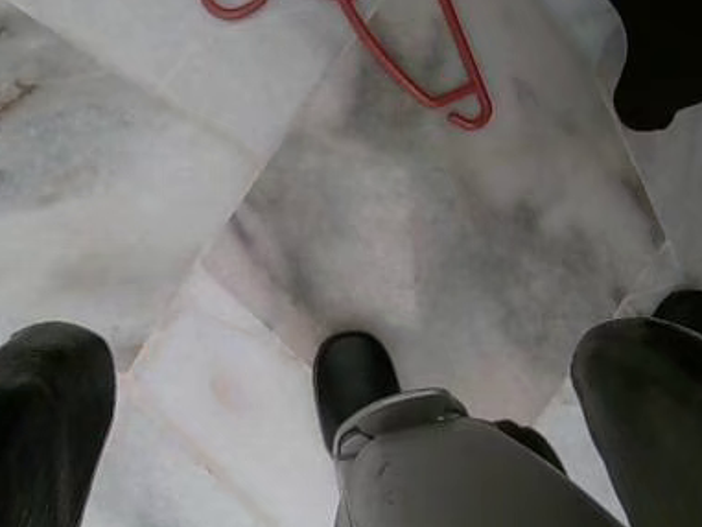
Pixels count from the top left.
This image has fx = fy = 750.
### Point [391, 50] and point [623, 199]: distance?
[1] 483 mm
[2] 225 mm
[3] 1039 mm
[2]

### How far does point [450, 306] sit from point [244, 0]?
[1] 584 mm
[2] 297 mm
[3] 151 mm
[2]

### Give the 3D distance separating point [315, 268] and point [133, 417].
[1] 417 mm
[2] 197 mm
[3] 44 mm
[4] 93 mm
[2]

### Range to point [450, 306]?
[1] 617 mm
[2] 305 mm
[1]

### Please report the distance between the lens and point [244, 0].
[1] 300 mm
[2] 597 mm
[2]

